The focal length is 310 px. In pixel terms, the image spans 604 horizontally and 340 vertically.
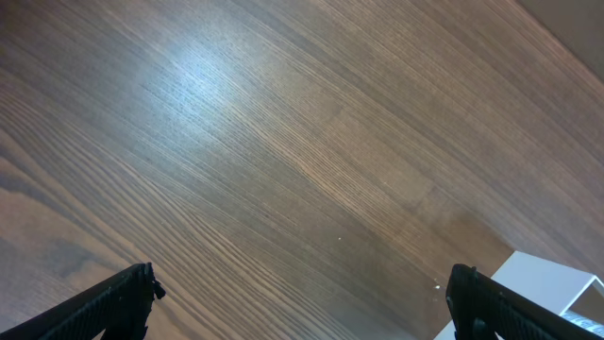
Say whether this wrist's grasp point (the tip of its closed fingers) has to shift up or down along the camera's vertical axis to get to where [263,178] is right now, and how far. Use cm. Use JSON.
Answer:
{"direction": "up", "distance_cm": 2.5}

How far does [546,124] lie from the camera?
0.44 metres

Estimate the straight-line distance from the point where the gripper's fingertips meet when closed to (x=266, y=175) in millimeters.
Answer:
298

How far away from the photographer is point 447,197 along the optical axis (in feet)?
1.38

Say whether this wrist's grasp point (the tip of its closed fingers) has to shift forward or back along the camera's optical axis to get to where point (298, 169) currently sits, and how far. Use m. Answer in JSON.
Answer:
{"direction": "forward", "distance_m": 0.298}

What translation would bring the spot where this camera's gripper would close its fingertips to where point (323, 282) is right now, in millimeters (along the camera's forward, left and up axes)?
(302, -28, -112)

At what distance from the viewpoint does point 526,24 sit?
1.427ft

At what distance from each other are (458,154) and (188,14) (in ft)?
1.31

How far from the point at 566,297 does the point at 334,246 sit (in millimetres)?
257

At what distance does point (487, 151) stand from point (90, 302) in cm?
47.5

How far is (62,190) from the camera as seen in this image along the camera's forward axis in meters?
0.36

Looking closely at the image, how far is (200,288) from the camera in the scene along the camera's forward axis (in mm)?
378

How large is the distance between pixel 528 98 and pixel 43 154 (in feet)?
2.10

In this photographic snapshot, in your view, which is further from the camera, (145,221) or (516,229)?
(516,229)

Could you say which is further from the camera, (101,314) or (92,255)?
(92,255)

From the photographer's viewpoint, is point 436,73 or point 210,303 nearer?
point 210,303

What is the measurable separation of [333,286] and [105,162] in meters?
0.32

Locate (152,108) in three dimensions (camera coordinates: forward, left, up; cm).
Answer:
(37.1, 18.3, 7.6)

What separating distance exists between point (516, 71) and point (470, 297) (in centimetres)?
47.0

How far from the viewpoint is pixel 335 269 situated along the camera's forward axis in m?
0.40

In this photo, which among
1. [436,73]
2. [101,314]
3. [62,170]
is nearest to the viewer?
[101,314]

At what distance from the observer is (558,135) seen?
441 millimetres

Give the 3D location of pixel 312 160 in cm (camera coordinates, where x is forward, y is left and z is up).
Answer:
(39.6, -1.3, 1.4)

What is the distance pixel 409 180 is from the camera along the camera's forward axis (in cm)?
41.2

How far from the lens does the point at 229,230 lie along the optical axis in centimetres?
38.2

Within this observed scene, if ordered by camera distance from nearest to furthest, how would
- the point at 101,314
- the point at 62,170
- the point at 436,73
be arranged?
1. the point at 101,314
2. the point at 62,170
3. the point at 436,73

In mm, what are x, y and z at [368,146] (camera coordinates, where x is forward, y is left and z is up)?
(405, -87, 32)
